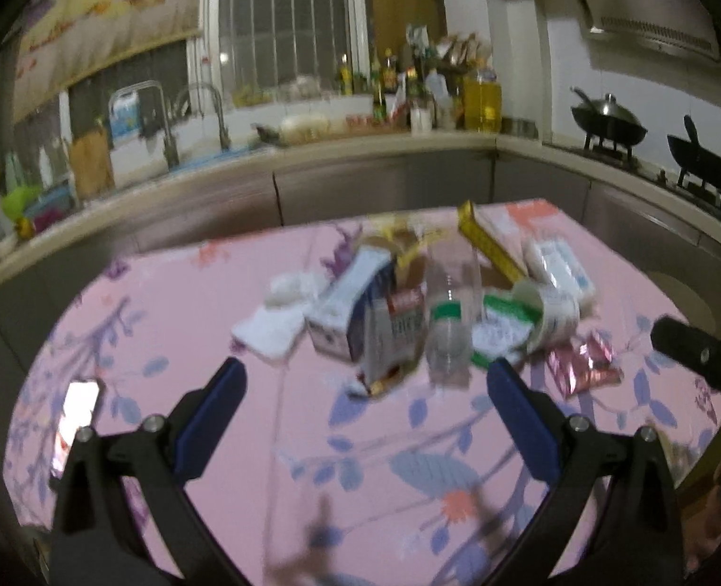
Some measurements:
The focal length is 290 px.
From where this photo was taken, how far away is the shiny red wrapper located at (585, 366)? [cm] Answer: 20.3 centimetres.
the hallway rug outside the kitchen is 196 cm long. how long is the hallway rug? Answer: the hallway rug is 196 cm long.
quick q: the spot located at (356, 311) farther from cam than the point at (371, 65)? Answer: No.
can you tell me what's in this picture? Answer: a robot gripper is reaching over a kitchen table with a pink flowered cover, with packages, a bottle and a phone on it, and counters and a stove behind.
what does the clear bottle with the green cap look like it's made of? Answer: it looks like it's made of clear plastic.
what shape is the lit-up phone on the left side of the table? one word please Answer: rectangular
